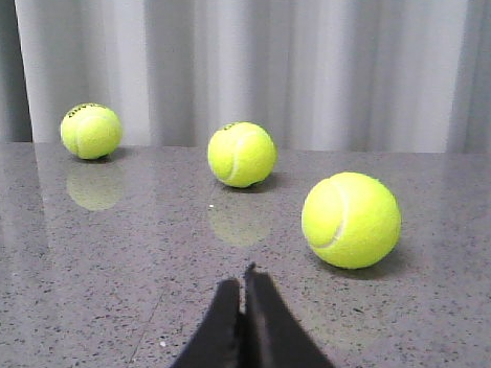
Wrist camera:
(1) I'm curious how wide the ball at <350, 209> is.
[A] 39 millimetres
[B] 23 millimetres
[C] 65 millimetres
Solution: C
